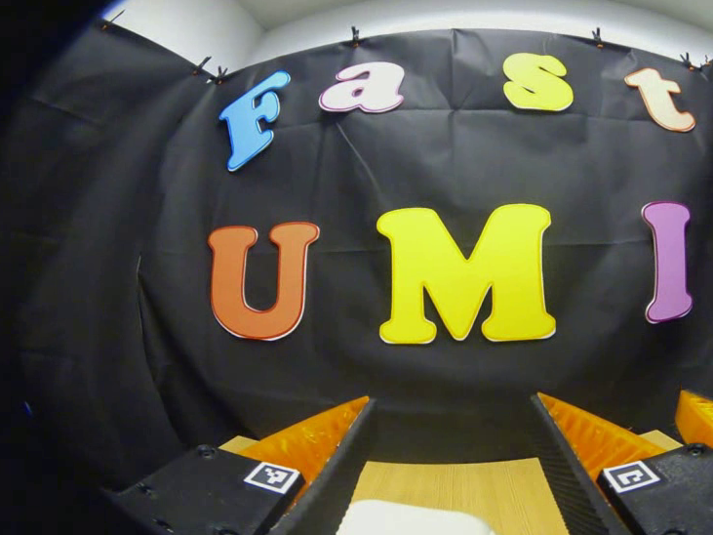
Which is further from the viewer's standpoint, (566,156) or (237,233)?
(237,233)

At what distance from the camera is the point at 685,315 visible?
354 millimetres

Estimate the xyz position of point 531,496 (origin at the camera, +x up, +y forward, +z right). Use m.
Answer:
(-0.476, 0.343, 0.256)

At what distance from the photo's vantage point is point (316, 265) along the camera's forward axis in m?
0.62

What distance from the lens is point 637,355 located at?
1.293 ft

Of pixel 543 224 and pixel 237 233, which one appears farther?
pixel 237 233

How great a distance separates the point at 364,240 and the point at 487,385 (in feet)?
1.25

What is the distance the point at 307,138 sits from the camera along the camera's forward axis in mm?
676

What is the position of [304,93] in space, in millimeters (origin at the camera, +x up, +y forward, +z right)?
(512, 706, -181)

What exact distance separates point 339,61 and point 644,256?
947 mm

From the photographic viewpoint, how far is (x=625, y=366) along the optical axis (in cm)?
40.0

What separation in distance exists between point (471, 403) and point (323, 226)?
0.48m

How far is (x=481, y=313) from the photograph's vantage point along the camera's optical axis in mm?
499

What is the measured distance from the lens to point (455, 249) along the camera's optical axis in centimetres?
52.5

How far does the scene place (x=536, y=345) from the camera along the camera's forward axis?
1.512 ft

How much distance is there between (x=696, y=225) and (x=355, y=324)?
785 mm
